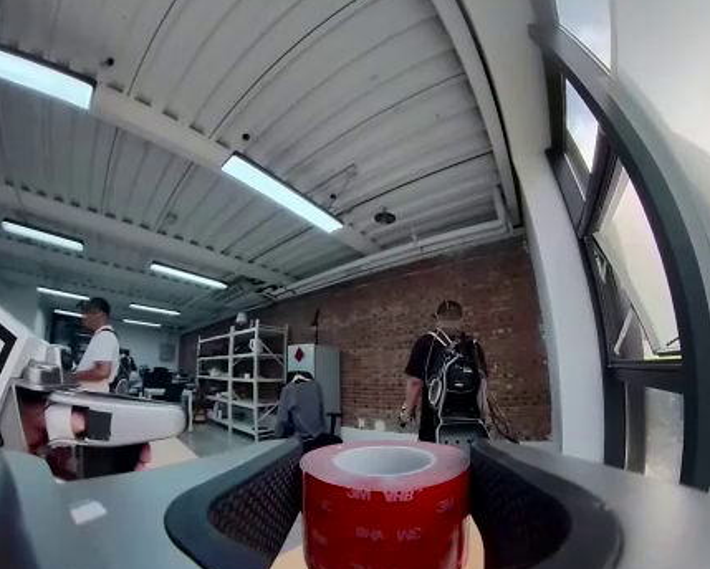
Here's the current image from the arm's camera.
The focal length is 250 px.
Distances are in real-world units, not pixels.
Between pixel (460,252) and pixel (245,250), the distance is 3.0 m.
The Euclidean distance from pixel (591,445) to pixel (431,118) measures 2.4 m.
Taking pixel (460,252) as the reference, pixel (376,320) is farther away by 0.5 m.
The z-distance from the camera to pixel (537,414) is 1.9 m.
